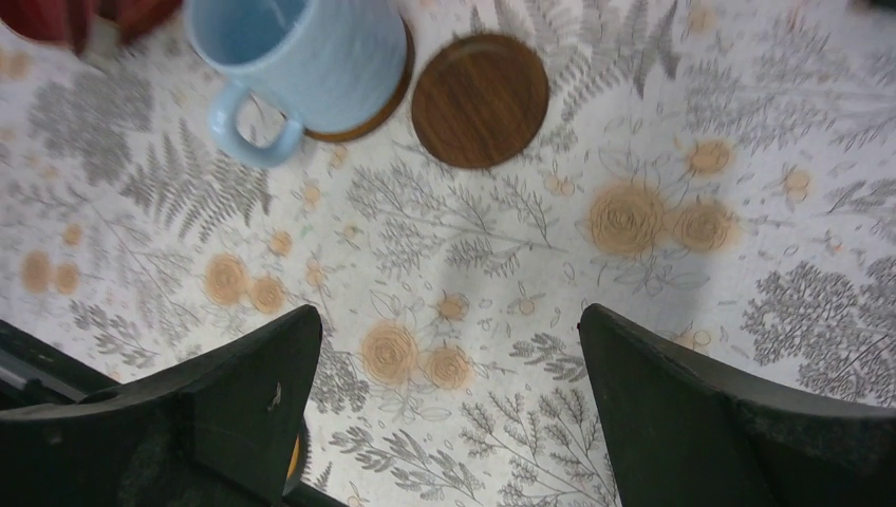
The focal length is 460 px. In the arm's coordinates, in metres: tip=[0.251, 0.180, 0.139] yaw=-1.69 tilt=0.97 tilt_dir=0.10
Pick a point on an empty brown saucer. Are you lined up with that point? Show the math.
Empty brown saucer: pixel (479, 100)
Spot straight below the gripper: (521, 302)
Gap right in the picture ≈ -0.024 m
Gap up in the picture ≈ 0.128 m
Picture right, in the arm's axes = (cos(yaw), sin(yaw)) = (cos(-1.69), sin(-1.69)) = (-0.119, -0.993)
Picture up, in the arm's axes = (-sin(yaw), cos(yaw)) = (0.993, -0.119)
Move = gap right * picture right + gap up * picture up = -0.024 * (-0.119, -0.993) + 0.128 * (0.993, -0.119) = (0.130, 0.009) m
Goal = tip + move = (0.251, 0.180) + (0.130, 0.009) = (0.381, 0.189) m
Length of the move = sqrt(0.130^2 + 0.009^2) = 0.130 m
Lined up (within 0.02 m)? 0.130 >= 0.02, so no
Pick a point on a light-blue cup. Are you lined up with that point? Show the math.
Light-blue cup: pixel (305, 57)
Spot straight below the gripper: (521, 302)
Gap right in the picture ≈ -0.096 m
Gap up in the picture ≈ 0.128 m
Picture right, in the arm's axes = (cos(yaw), sin(yaw)) = (cos(-1.69), sin(-1.69)) = (-0.119, -0.993)
Picture up, in the arm's axes = (-sin(yaw), cos(yaw)) = (0.993, -0.119)
Move = gap right * picture right + gap up * picture up = -0.096 * (-0.119, -0.993) + 0.128 * (0.993, -0.119) = (0.139, 0.080) m
Goal = tip + move = (0.251, 0.180) + (0.139, 0.080) = (0.390, 0.260) m
Length of the move = sqrt(0.139^2 + 0.080^2) = 0.160 m
Lined up (within 0.02 m)? 0.160 >= 0.02, so no
